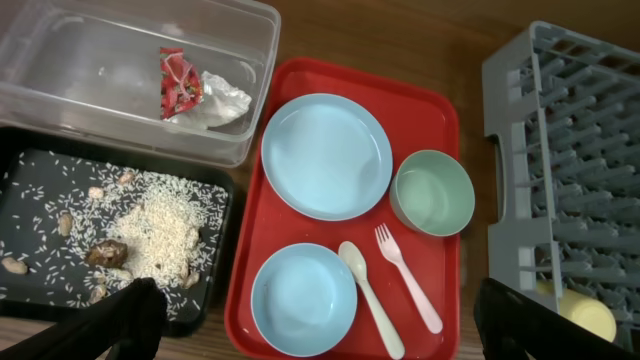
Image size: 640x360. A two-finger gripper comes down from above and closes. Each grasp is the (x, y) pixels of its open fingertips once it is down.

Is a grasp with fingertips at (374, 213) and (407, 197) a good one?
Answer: Yes

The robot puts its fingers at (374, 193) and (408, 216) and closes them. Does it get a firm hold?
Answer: No

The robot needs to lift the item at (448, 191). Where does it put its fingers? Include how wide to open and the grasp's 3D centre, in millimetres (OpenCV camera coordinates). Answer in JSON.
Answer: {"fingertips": [[429, 209], [455, 249]], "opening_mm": 63, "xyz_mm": [169, 67, 450]}

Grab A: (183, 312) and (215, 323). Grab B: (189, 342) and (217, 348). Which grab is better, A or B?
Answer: A

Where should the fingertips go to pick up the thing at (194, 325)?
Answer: [[190, 307], [217, 314]]

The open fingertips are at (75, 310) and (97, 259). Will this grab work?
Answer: No

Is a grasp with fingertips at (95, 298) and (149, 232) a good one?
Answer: No

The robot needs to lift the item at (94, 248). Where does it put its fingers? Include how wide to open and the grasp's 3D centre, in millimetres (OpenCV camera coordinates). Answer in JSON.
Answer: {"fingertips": [[98, 277], [117, 230]], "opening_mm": 53, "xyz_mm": [-238, 81, 359]}

